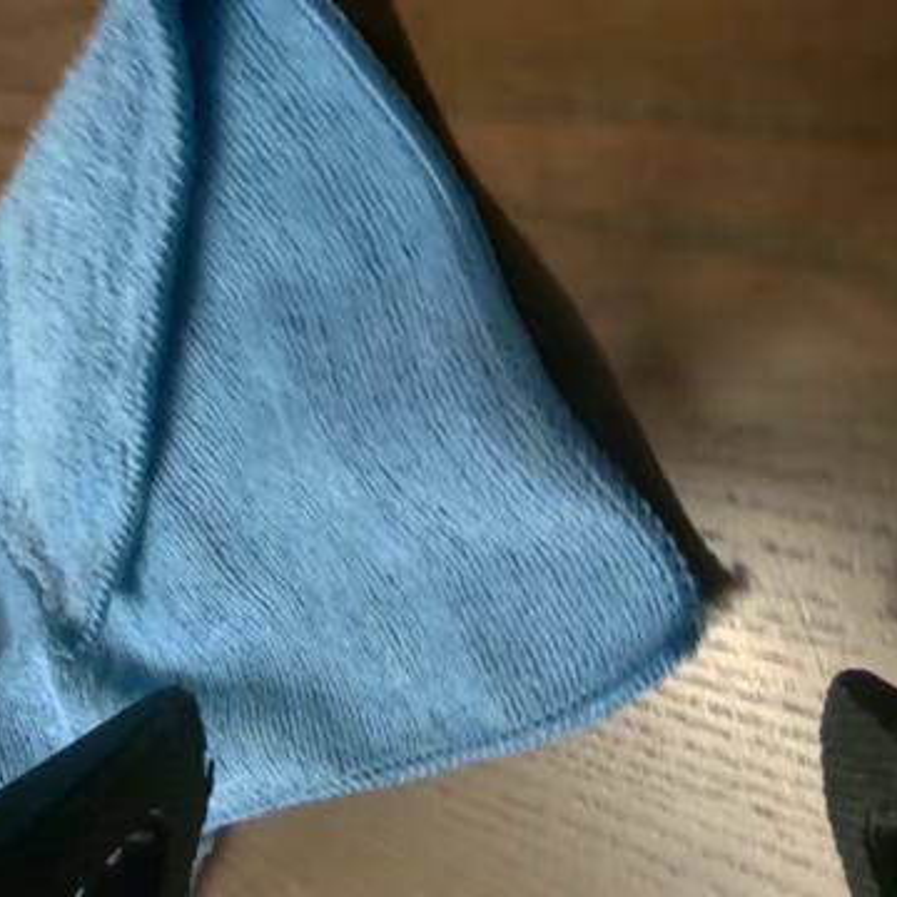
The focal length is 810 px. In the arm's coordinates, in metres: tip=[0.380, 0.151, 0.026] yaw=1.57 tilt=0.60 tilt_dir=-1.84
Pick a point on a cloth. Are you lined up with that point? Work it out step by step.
Cloth: pixel (285, 507)
Going straight down, the gripper lands at: (619, 627)
Offset right in the image ≈ -0.073 m
Offset up in the image ≈ 0.003 m
Image right, in the arm's axes = (cos(yaw), sin(yaw)) = (cos(1.57), sin(1.57)) = (0.001, 1.000)
Image up, in the arm's axes = (-sin(yaw), cos(yaw)) = (-1.000, 0.001)
Move = offset right × image right + offset up × image up = -0.073 × (0.001, 1.000) + 0.003 × (-1.000, 0.001) = (-0.003, -0.073) m
New position = tip + move = (0.380, 0.151) + (-0.003, -0.073) = (0.377, 0.078) m
Length of the move = √((-0.003)² + (-0.073)²) = 0.073 m
Lined up (within 0.02 m)? 0.073 ≥ 0.02, so no
